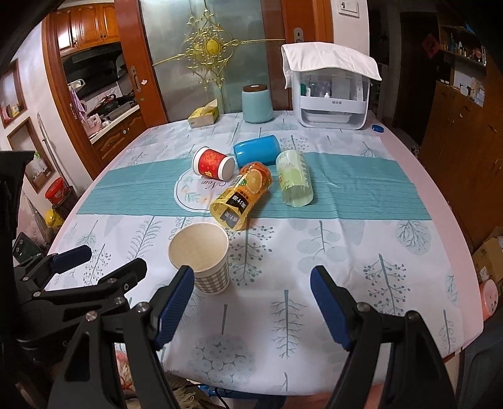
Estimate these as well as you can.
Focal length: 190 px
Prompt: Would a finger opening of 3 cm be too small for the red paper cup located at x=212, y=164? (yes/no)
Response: yes

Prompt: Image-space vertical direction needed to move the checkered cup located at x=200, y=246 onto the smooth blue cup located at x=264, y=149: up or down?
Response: up

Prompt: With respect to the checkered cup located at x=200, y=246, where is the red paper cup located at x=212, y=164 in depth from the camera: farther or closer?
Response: farther

